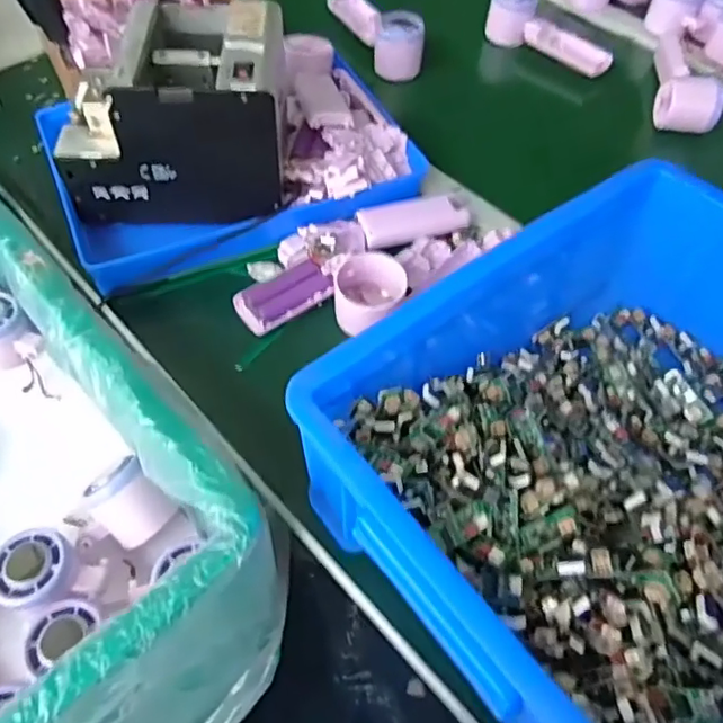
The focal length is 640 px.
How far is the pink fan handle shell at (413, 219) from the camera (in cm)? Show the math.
Endpoints: (362, 231), (467, 208)
Physical size ≈ 9.9 cm
Apparent size = √((467 - 362)² + (231 - 208)²) = 107 px
Distance = focal length × physical size / apparent size = 640 × 9.9 / 107 = 59.2 cm
